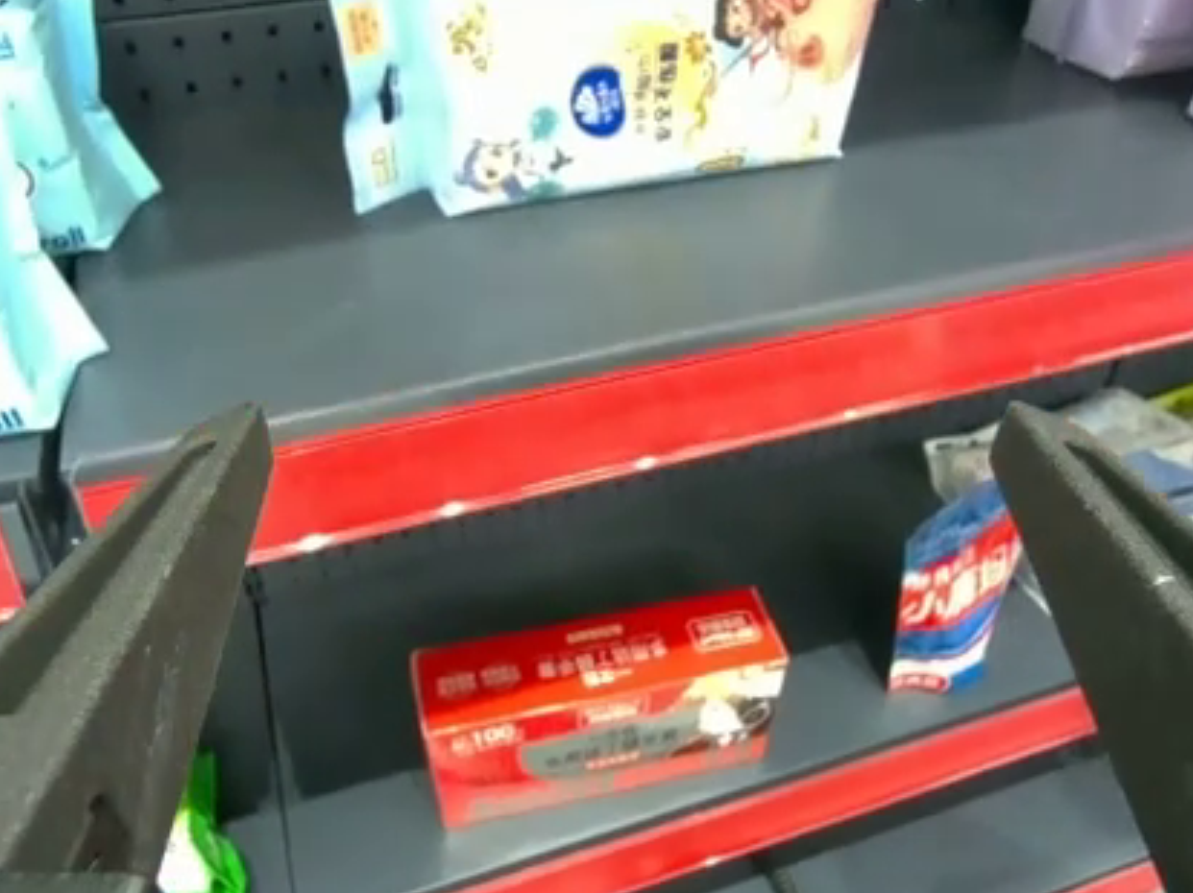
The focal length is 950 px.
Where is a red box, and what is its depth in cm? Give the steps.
Position in the image: (603, 704)
Edge pixels: (424, 740), (783, 672)
Span in pixels = sqrt((783 - 424)**2 + (740 - 672)**2) = 365 px
Actual span ~ 23.6 cm
Depth = focal length * actual span / span in pixels = 950 * 23.6 / 365 = 61.4 cm
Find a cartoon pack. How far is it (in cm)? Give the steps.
Position in the image: (572, 67)
Edge pixels: (347, 77), (854, 77)
Span in pixels = 854 - 347 = 507 px
Actual span ~ 23.6 cm
Depth = focal length * actual span / span in pixels = 950 * 23.6 / 507 = 44.2 cm
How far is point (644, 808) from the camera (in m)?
0.668
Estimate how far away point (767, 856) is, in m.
1.024
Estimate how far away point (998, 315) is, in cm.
39.9
